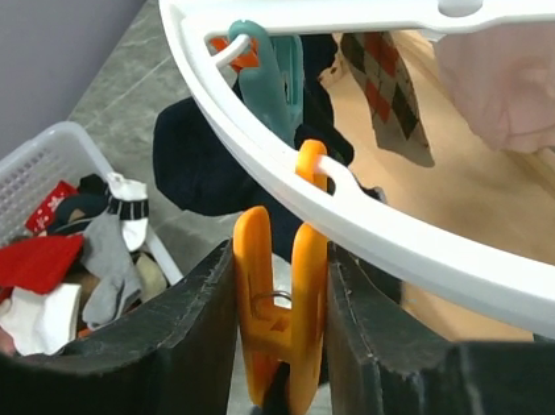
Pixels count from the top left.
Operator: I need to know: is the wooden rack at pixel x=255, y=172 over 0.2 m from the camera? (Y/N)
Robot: can't see any wooden rack
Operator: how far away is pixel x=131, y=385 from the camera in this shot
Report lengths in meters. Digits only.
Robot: 0.055
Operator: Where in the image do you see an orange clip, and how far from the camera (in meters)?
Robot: x=265, y=306, 0.138 m
